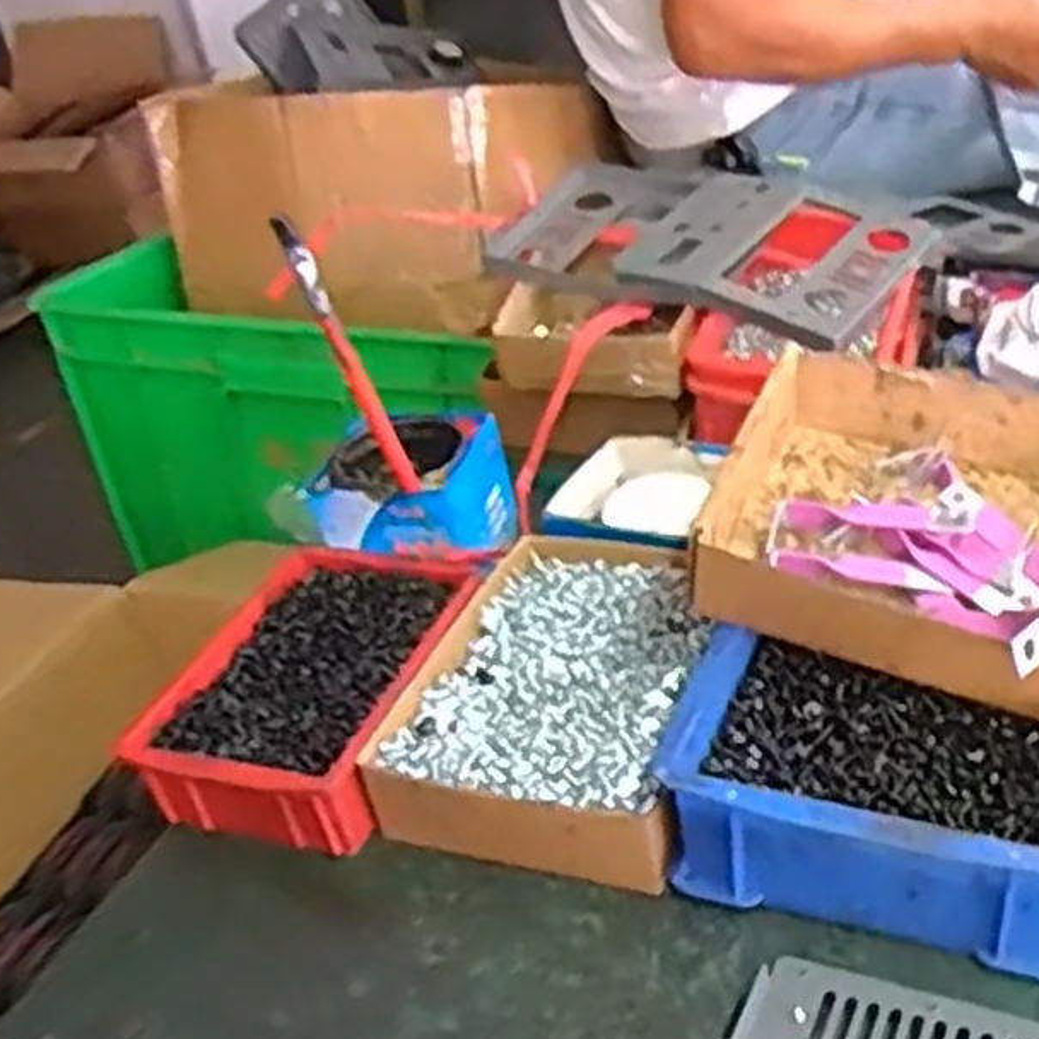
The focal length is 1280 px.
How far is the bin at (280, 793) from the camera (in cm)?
72.5
